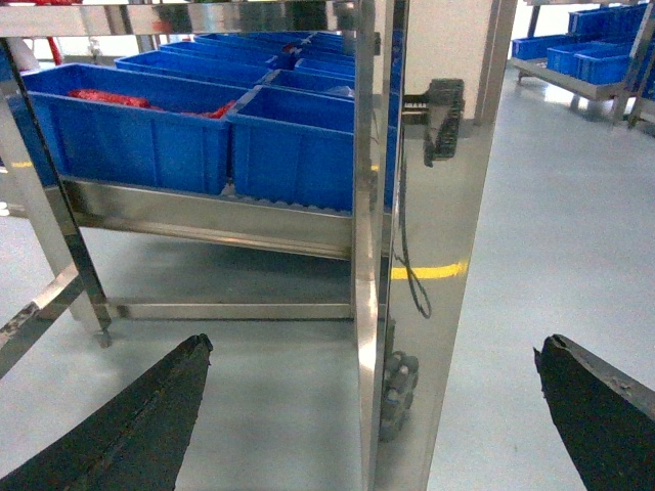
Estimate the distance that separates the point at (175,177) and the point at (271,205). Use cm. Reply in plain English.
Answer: Straight line: 21.2 centimeters.
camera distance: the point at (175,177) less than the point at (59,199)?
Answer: no
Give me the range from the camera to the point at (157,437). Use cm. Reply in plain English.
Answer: 8.0 centimeters from the camera.
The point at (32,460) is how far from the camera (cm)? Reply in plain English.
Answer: Roughly 6.6 centimeters from the viewpoint.
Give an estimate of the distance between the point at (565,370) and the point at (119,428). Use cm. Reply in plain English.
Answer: ~8.9 centimeters
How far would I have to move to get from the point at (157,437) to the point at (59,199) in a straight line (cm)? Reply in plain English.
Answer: The distance is about 81.8 centimeters.
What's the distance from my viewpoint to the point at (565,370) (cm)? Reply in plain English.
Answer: It's 8.8 centimeters away.
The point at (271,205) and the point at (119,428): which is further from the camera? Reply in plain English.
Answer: The point at (271,205) is the farther one.
